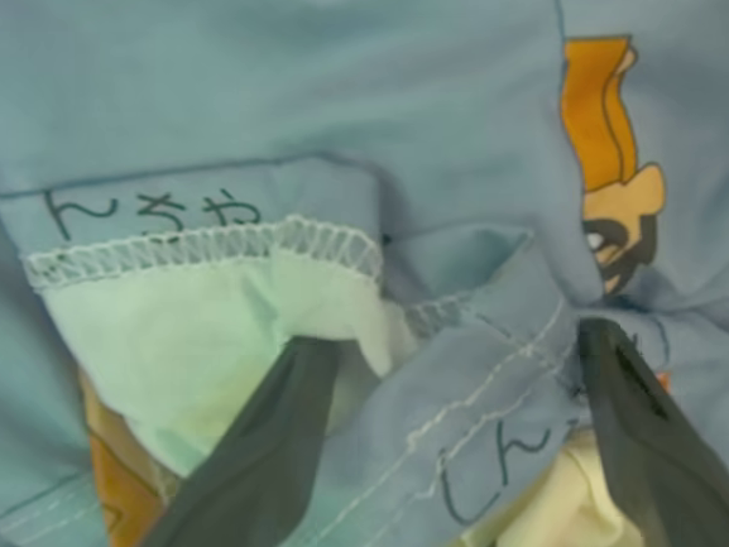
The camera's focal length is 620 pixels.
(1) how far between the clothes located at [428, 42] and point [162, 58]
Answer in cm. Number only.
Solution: 3.8
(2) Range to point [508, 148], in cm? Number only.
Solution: 8.6
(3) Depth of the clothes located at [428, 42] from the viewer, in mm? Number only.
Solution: 81
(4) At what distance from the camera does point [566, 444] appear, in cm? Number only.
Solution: 9.9
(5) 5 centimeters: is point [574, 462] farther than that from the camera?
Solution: Yes
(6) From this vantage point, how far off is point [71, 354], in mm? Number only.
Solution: 117
